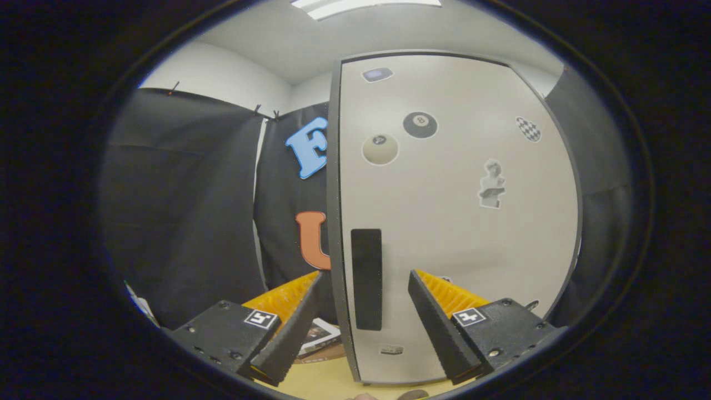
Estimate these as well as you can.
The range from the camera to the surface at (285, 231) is 100.3 cm.
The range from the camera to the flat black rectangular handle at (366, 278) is 18.1 cm.
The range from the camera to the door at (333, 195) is 22.0 cm.
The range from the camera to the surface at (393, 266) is 19.1 cm.
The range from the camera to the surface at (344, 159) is 22.2 cm.
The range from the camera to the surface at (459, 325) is 5.8 cm.
